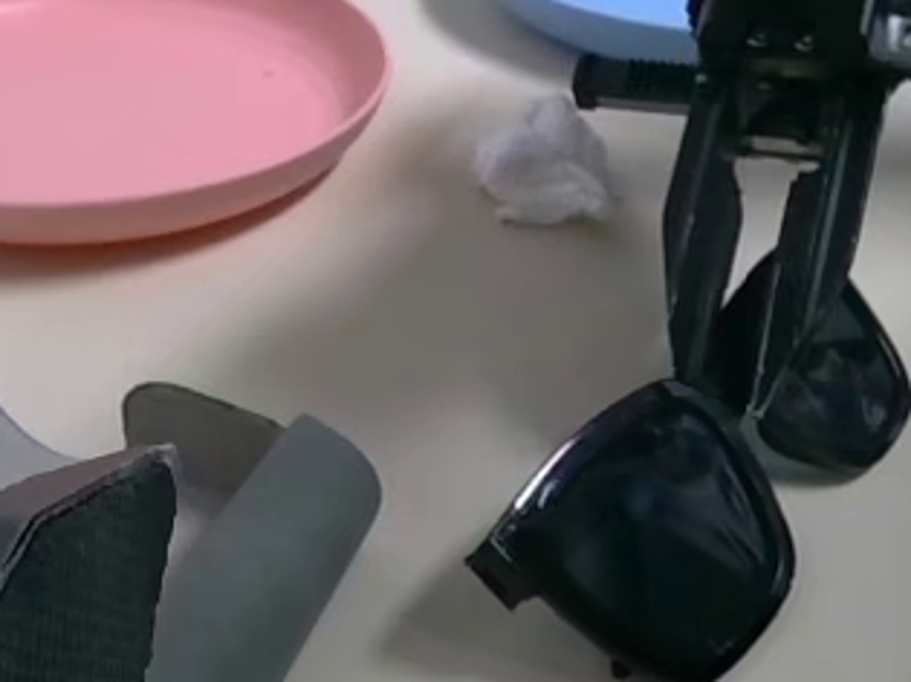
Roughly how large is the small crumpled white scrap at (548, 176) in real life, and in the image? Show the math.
Physical size ~ 3.7 cm
Endpoints: (510, 121), (580, 221)
Apparent size = sqrt((580 - 510)**2 + (221 - 121)**2) = 122 px
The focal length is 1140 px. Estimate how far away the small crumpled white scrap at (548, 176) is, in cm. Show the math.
Distance from the camera = focal length * physical size / apparent size = 1140 * 3.7 / 122 = 34.6 cm
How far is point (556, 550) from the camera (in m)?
0.20
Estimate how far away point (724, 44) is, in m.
0.24
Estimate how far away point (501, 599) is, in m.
0.20
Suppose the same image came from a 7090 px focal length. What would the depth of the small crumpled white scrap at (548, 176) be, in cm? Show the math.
Distance from the camera = focal length * physical size / apparent size = 7090 * 3.7 / 122 = 215.0 cm
